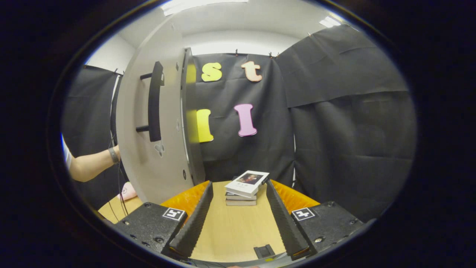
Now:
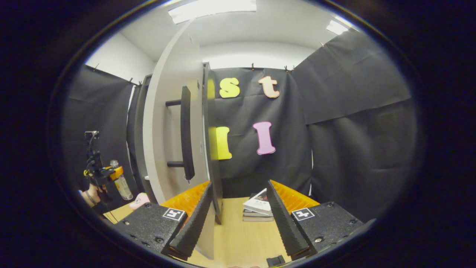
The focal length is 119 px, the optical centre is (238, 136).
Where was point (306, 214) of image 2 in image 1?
on the gripper
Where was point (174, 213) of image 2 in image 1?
on the gripper
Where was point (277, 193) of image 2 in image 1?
on the gripper
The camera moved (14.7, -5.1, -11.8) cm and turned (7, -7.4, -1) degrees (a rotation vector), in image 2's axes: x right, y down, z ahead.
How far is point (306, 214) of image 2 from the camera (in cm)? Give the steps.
Same point in image 1: it moves with the camera, so can't triangulate
Depth by eye ≈ 6.0 cm
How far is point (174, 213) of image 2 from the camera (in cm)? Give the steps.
Same point in image 1: it moves with the camera, so can't triangulate
Depth by eye ≈ 6.4 cm
